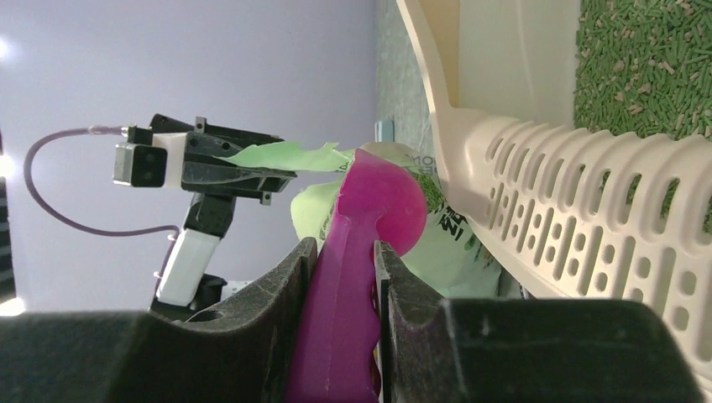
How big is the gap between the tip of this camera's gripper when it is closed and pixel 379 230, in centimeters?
2.7

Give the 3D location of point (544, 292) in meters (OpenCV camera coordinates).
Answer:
(0.076, 0.039, 0.151)

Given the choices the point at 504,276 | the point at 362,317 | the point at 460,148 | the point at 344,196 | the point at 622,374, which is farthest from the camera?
the point at 504,276

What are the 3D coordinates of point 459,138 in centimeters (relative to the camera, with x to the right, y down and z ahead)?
(5.9, -3.7, 22.3)

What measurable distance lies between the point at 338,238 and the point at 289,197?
0.81m

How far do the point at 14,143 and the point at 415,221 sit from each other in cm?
104.4

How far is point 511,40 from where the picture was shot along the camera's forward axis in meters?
0.24

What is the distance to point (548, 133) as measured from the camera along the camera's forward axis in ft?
0.54

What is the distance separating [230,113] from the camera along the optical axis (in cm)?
87.5

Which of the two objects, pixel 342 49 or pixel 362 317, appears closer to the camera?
pixel 362 317

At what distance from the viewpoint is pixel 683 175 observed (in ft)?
0.33

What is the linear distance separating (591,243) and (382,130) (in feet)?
2.09

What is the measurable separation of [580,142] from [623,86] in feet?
0.32

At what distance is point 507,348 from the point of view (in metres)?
0.03

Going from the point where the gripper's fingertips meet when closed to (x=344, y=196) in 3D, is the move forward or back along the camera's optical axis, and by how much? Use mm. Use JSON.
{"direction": "forward", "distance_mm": 27}

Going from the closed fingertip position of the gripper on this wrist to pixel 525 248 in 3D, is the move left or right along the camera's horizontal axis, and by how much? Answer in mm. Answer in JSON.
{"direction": "right", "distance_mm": 79}

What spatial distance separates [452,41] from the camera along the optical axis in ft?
0.77

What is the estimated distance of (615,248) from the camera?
118 millimetres

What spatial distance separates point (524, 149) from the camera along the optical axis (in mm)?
174

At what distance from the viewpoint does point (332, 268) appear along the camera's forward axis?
0.400 feet

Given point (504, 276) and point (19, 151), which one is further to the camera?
point (19, 151)

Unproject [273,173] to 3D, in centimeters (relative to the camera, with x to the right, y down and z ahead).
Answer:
(-8.4, -2.5, 34.3)

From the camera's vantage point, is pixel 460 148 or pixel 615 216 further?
pixel 460 148

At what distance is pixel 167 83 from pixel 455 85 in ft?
2.69

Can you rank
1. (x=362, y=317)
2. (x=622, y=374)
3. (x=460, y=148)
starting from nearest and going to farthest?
1. (x=622, y=374)
2. (x=362, y=317)
3. (x=460, y=148)

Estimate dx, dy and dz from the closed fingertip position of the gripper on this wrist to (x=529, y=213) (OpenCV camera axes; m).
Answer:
(0.081, -0.012, 0.014)

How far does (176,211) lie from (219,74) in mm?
350
